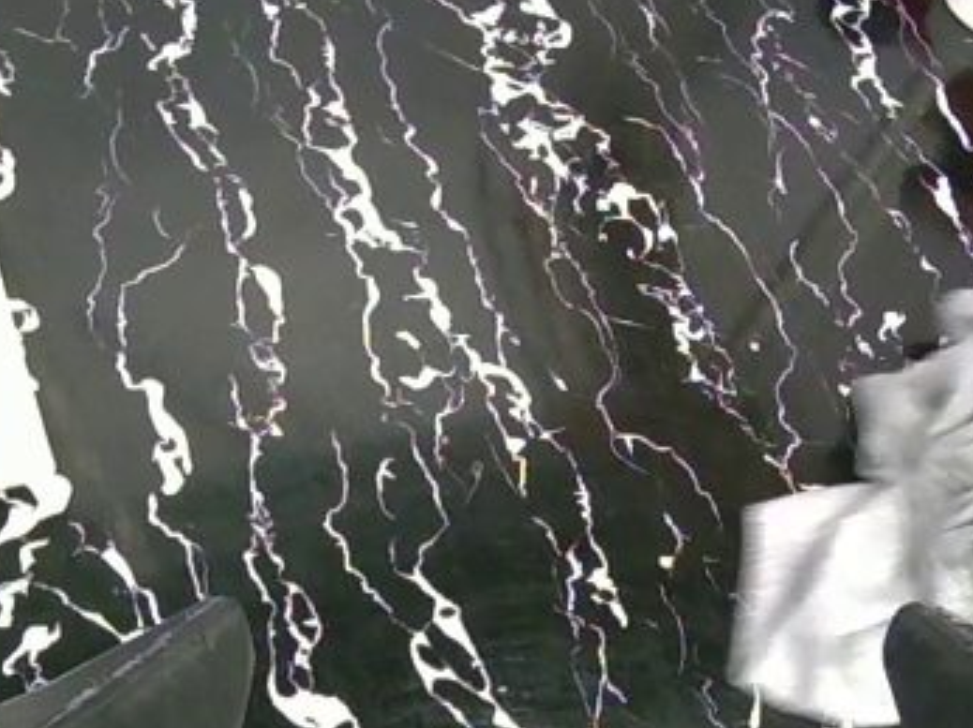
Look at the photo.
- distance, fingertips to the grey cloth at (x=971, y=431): 373 mm
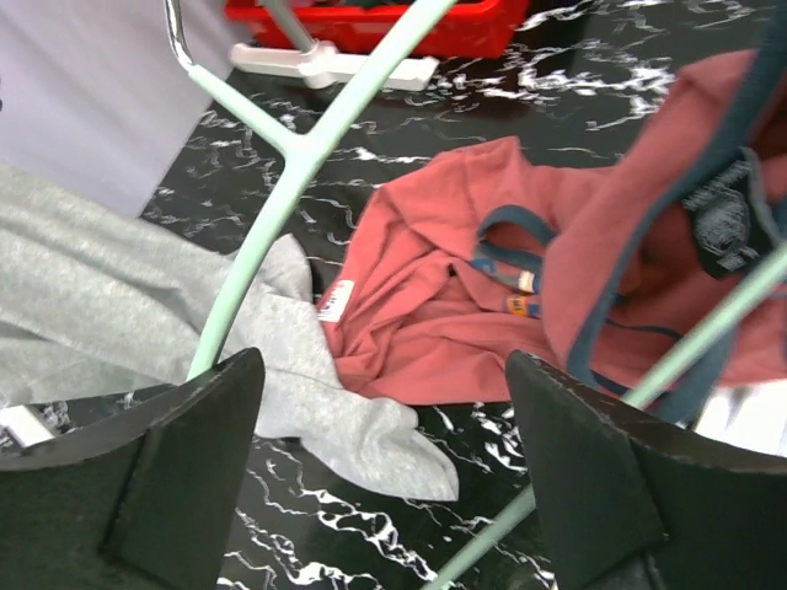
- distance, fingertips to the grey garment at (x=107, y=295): 345 mm
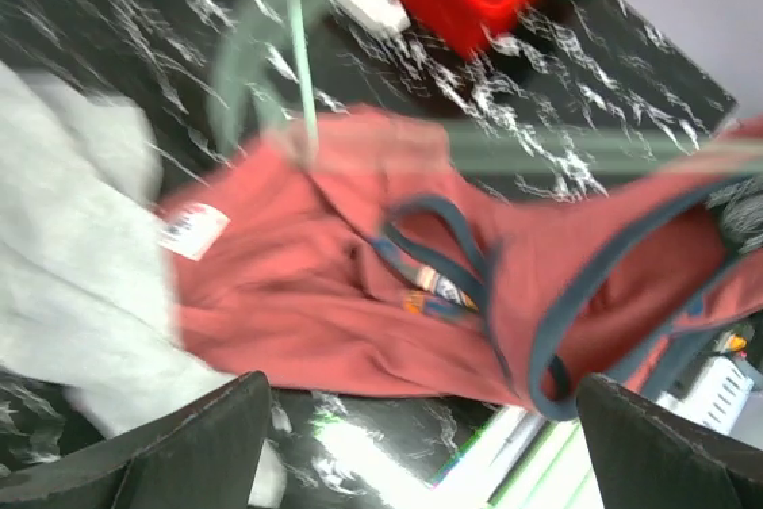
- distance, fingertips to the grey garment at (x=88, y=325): 278 mm
